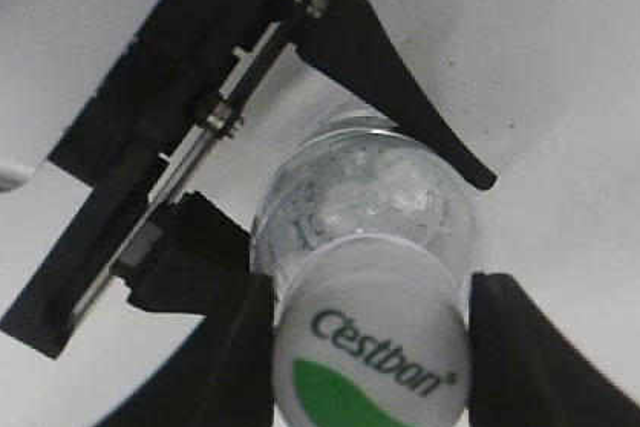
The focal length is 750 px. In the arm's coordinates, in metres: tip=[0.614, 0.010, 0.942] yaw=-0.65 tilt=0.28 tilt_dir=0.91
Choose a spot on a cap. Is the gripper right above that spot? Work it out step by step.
Cap: pixel (371, 363)
Going straight down, the gripper lands at: (374, 331)
Error right in the picture: about -0.001 m
Error up in the picture: about -0.001 m
Picture right, in the arm's axes = (cos(yaw), sin(yaw)) = (cos(-0.65), sin(-0.65)) = (0.796, -0.605)
Picture up, in the arm's axes = (-sin(yaw), cos(yaw)) = (0.605, 0.796)
Move = error right * picture right + error up * picture up = -0.001 * (0.796, -0.605) + (-0.001) * (0.605, 0.796) = (-0.001, 0.000) m
New position = tip + move = (0.614, 0.010) + (-0.001, 0.000) = (0.613, 0.010) m
Distance to move = sqrt((-0.001)^2 + 0.000^2) = 0.001 m
Lined up (within 0.02 m)? 0.001 < 0.02, so yes
